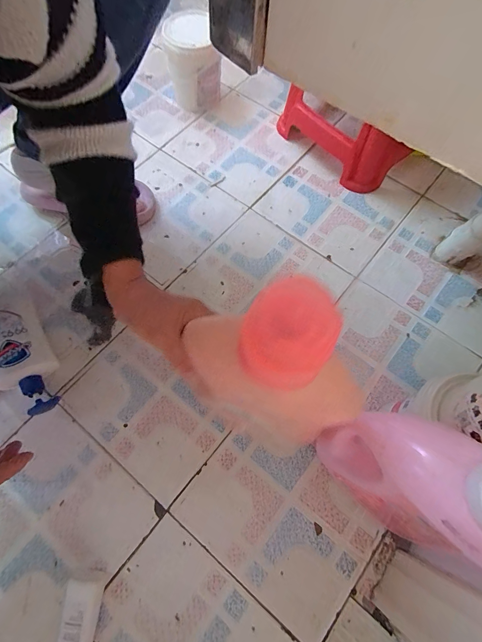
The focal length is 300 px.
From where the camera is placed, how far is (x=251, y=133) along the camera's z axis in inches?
27.40

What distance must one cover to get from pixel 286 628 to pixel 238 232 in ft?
2.00

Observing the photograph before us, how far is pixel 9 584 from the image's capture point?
1.147ft

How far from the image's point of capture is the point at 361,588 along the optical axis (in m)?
0.37

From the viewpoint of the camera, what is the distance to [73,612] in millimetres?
319

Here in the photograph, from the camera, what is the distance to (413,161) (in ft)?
2.17

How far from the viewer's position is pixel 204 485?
412 mm

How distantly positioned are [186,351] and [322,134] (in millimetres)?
545

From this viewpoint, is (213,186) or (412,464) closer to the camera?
(412,464)

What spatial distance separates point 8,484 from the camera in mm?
398

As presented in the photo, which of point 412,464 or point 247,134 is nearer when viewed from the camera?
point 412,464

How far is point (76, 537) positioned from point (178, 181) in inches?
25.11

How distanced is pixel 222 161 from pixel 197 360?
21.09 inches

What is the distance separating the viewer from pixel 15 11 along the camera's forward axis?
0.534 feet

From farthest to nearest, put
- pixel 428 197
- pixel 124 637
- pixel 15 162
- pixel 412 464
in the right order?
pixel 428 197 > pixel 15 162 > pixel 124 637 > pixel 412 464

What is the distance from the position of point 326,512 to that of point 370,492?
0.10 m

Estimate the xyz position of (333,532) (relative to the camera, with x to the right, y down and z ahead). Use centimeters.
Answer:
(12.5, 29.4, 39.8)

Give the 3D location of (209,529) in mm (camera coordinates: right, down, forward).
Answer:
(-45, 289, 390)

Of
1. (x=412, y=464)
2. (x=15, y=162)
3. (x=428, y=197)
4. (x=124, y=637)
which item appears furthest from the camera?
(x=428, y=197)

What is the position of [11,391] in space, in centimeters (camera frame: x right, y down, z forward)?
(-35.6, 11.1, 44.4)

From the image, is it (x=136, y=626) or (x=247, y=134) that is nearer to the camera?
(x=136, y=626)

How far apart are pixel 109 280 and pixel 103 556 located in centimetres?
36.5

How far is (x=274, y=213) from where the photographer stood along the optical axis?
61.6 cm
